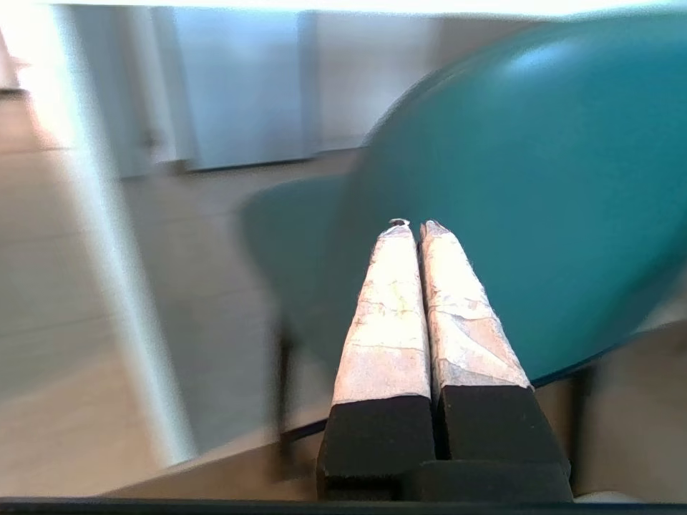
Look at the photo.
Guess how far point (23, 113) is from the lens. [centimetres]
314.4 centimetres.

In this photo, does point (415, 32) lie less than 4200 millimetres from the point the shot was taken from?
Yes.

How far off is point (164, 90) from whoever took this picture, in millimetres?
2183 millimetres.

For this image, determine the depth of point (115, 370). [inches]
47.2 inches.

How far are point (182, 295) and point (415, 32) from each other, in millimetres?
1908 millimetres.

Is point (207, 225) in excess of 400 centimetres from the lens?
No.

